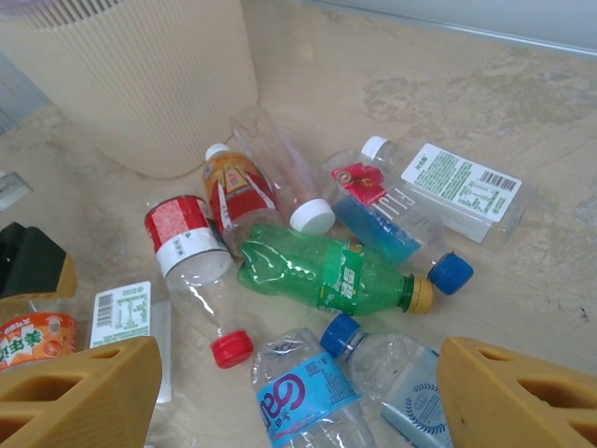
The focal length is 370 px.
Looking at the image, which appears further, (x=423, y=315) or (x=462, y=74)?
(x=462, y=74)

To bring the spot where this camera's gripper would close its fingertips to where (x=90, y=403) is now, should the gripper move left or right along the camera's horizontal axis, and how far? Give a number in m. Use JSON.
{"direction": "left", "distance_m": 0.038}

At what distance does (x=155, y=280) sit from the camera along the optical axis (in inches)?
14.71

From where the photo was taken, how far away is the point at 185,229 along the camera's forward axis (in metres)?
0.32

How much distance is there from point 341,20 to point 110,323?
53.4cm

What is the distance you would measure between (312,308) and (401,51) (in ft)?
1.26

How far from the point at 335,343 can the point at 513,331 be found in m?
0.15

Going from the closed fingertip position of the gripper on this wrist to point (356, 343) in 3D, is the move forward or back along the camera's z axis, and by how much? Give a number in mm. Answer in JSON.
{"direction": "forward", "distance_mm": 179}

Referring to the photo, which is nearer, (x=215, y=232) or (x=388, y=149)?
(x=215, y=232)

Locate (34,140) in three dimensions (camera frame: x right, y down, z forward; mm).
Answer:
(-383, -119, 532)

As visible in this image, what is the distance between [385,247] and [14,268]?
0.29 meters

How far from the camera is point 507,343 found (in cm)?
29.2

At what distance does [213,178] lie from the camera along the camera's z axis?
1.178 feet

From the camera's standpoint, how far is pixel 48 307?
37.5cm

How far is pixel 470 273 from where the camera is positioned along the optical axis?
28.8 cm

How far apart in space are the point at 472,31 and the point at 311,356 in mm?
502

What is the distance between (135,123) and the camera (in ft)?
1.19

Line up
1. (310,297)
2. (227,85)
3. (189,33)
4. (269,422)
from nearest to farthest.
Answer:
(269,422) < (310,297) < (189,33) < (227,85)

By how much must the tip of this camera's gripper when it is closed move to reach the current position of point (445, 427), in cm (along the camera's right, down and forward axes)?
(9.1, 9.2, 13.0)

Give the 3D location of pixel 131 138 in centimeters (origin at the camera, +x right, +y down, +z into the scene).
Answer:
(-17.2, -8.7, 38.3)

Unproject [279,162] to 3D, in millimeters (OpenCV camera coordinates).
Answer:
(-17, -58, 363)

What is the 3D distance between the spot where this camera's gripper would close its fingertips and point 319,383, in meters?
0.17

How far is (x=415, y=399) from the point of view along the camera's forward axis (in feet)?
0.77

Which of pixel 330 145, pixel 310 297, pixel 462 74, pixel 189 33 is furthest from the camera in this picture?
pixel 462 74

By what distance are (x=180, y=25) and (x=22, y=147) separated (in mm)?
367

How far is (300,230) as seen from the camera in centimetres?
32.9

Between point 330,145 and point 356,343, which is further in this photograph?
point 330,145
